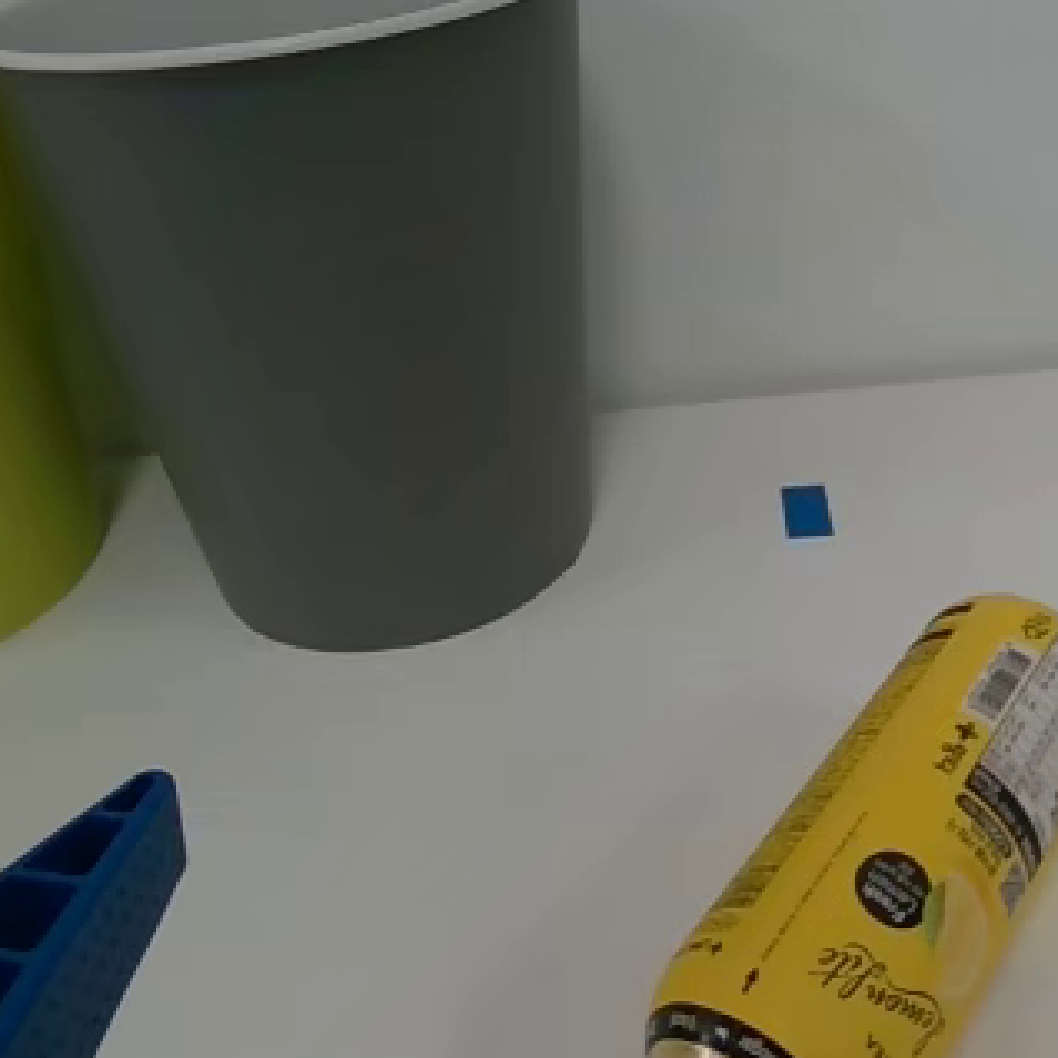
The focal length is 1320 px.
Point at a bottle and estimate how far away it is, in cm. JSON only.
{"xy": [816, 1009], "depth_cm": 27.6}
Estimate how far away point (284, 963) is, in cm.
36.9
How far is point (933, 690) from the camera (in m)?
0.353
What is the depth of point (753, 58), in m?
0.561
